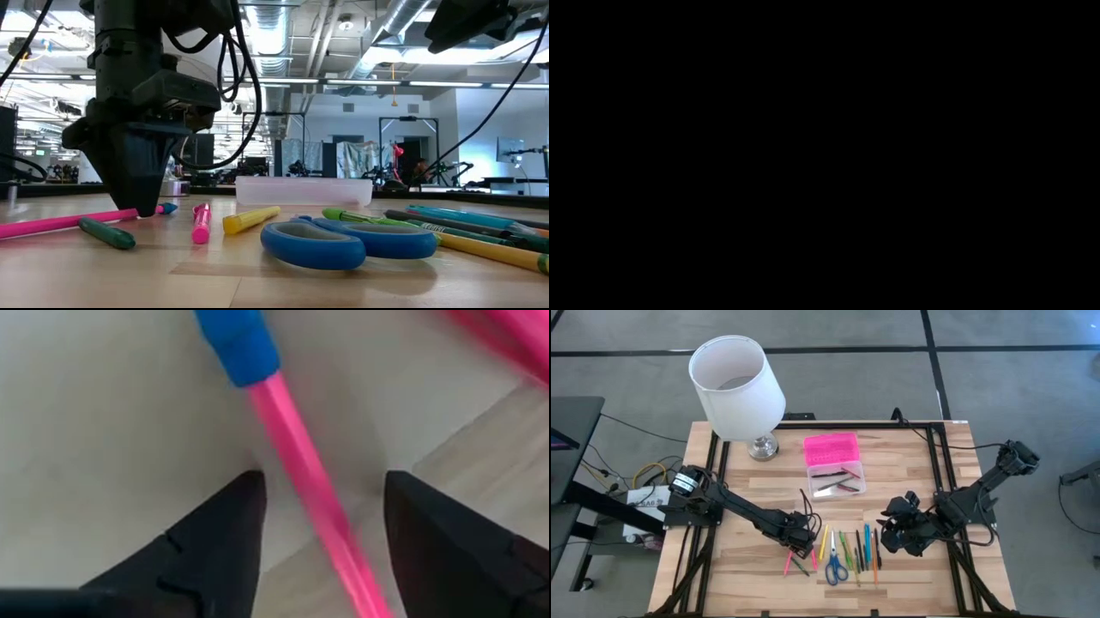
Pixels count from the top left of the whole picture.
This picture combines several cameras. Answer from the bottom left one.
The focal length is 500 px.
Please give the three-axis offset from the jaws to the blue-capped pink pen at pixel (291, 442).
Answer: 0.8 cm to the left, 1.8 cm up, 1.1 cm back
